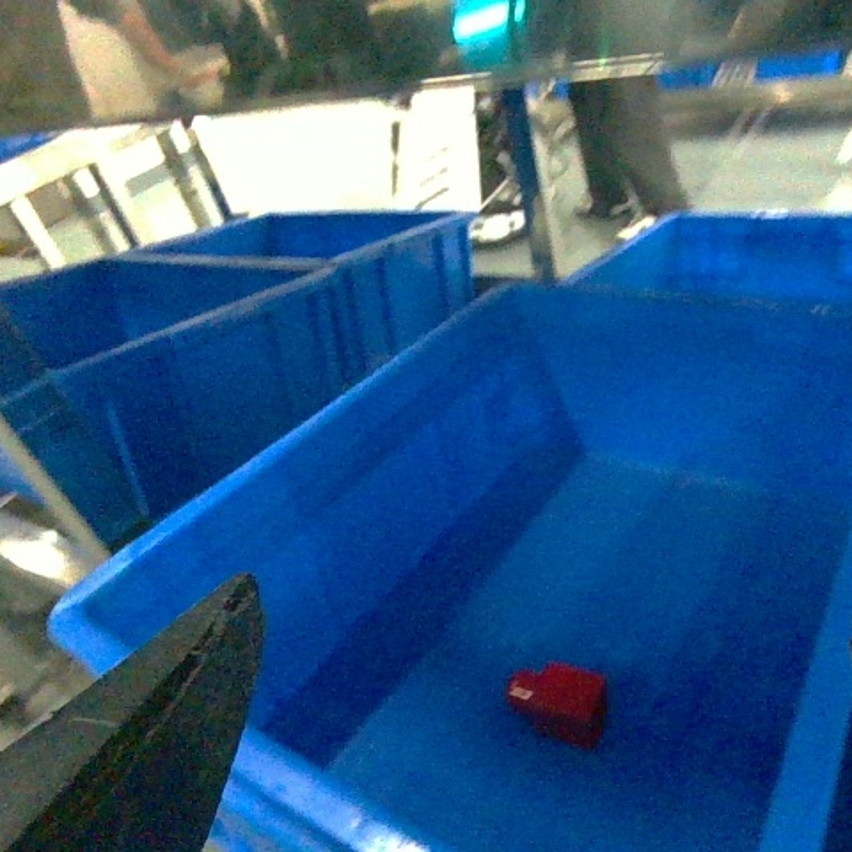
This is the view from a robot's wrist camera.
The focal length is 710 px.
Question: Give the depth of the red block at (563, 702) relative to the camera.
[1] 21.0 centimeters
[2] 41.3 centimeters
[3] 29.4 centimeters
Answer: [2] 41.3 centimeters

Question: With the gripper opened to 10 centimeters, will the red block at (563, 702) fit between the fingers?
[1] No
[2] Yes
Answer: [2] Yes

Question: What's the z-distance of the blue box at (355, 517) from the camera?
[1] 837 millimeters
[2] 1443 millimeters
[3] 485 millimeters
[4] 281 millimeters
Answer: [3] 485 millimeters

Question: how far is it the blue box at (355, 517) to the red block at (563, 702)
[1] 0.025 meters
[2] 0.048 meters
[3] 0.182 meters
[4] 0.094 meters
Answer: [3] 0.182 meters

